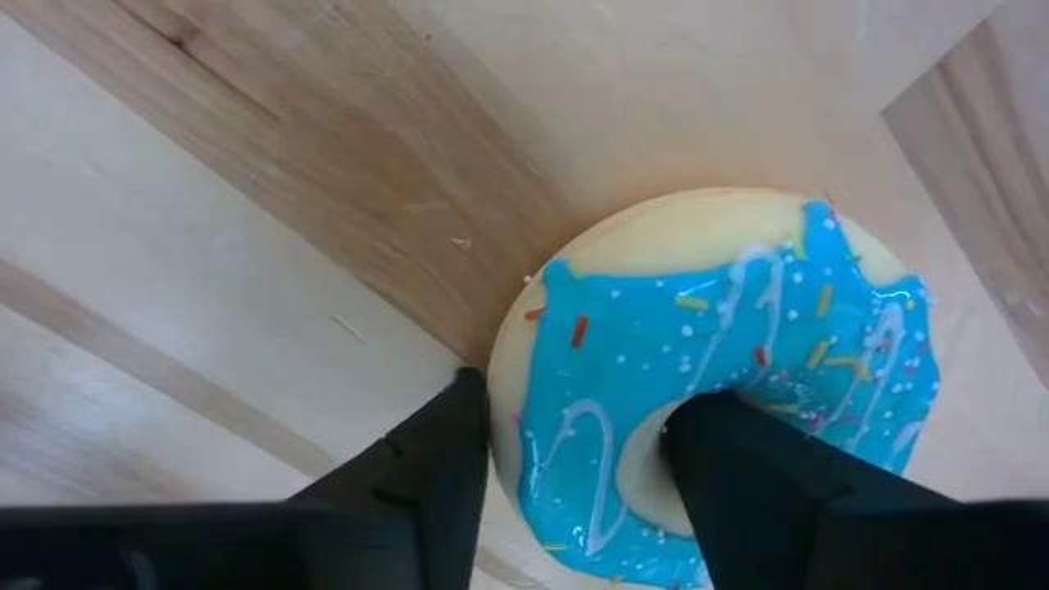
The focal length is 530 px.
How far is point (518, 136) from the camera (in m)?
0.092
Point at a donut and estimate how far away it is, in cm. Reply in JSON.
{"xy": [726, 289], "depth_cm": 8.1}
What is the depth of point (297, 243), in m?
0.095
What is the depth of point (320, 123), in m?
0.087
